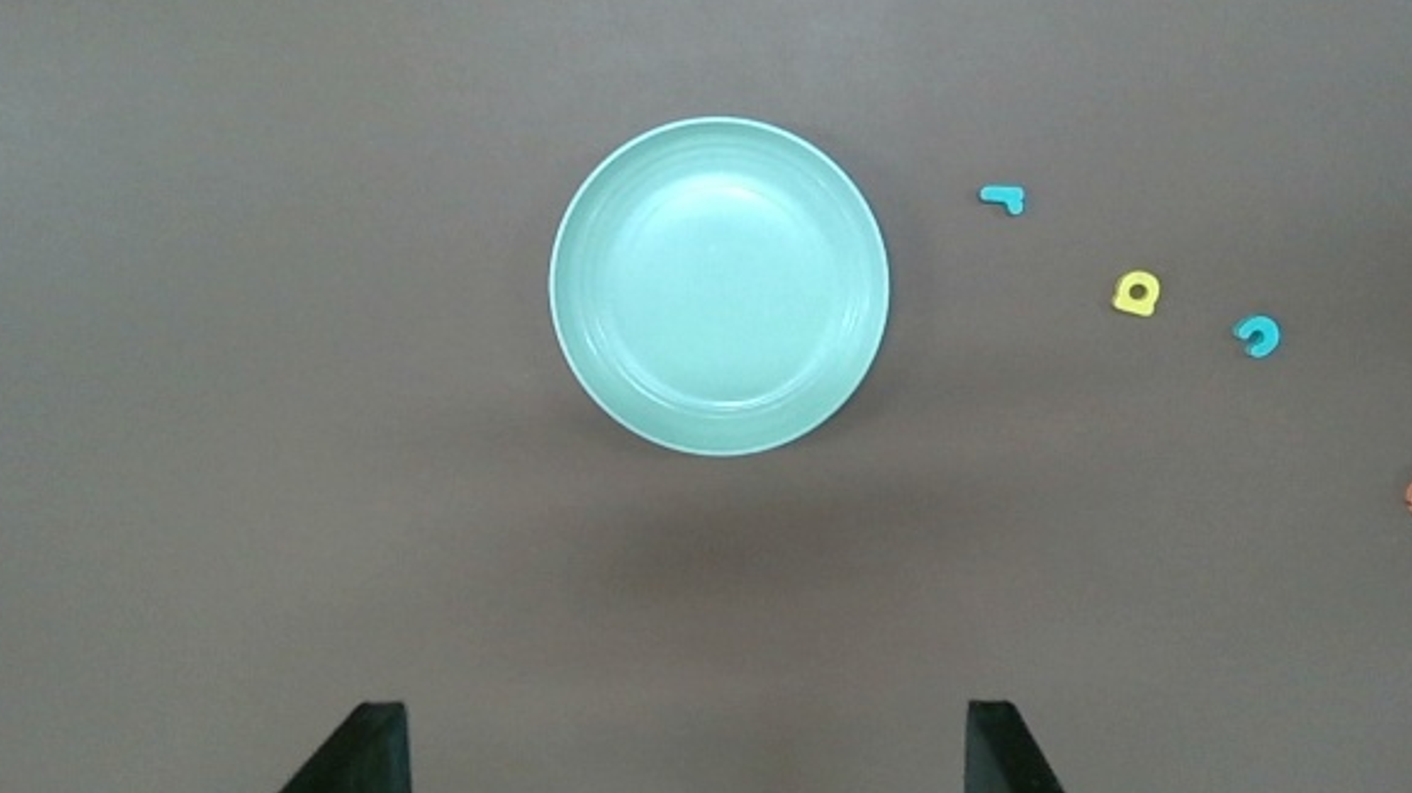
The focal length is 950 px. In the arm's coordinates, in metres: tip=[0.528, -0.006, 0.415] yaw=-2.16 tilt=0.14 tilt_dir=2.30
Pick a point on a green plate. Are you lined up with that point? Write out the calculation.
Green plate: at (719, 280)
Spot straight below the gripper: (756, 315)
Error right in the image ≈ -0.022 m
Error up in the image ≈ 0.021 m
Image right, in the arm's axes = (cos(yaw), sin(yaw)) = (cos(-2.16), sin(-2.16)) = (-0.556, -0.831)
Image up, in the arm's axes = (-sin(yaw), cos(yaw)) = (0.831, -0.556)
Move = error right × image right + error up × image up = -0.022 × (-0.556, -0.831) + 0.021 × (0.831, -0.556) = (0.030, 0.007) m
Goal = tip + move = (0.528, -0.006) + (0.030, 0.007) = (0.558, 0.001) m
Length of the move = √(0.030² + 0.007²) = 0.031 m
Lined up (within 0.02 m)? 0.031 ≥ 0.02, so no
